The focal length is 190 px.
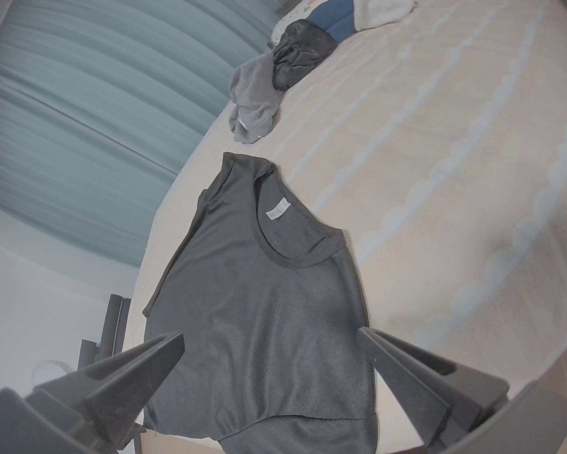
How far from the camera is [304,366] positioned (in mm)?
135

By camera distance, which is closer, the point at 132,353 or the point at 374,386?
the point at 132,353

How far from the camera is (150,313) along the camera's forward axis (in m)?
0.460

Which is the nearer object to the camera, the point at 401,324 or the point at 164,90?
the point at 401,324

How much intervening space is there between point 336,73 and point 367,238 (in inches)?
12.43

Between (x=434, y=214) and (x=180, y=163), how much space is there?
5.870 feet

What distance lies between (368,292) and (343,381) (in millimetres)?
68

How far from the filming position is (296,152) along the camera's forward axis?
0.277 m

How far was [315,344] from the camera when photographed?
5.49 inches

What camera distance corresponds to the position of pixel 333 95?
270 mm

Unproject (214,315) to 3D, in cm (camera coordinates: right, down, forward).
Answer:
(-9.8, 12.6, 24.6)

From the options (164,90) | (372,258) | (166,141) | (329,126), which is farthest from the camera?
(166,141)

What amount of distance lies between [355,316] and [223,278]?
197mm

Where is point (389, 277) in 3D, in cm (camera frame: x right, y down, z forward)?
(7.7, 3.6, 12.7)

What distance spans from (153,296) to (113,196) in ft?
5.619

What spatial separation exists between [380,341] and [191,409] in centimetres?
30.3

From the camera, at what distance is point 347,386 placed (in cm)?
10.7

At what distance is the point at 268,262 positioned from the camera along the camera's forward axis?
21.9 cm

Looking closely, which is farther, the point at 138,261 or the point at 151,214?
the point at 138,261

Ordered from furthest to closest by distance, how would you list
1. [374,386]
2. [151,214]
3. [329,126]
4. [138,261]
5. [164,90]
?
[138,261], [151,214], [164,90], [329,126], [374,386]

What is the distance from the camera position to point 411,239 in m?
0.125

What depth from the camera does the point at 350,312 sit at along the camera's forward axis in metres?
0.134

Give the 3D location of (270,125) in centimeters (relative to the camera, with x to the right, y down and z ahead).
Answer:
(-2.4, -20.9, 36.8)
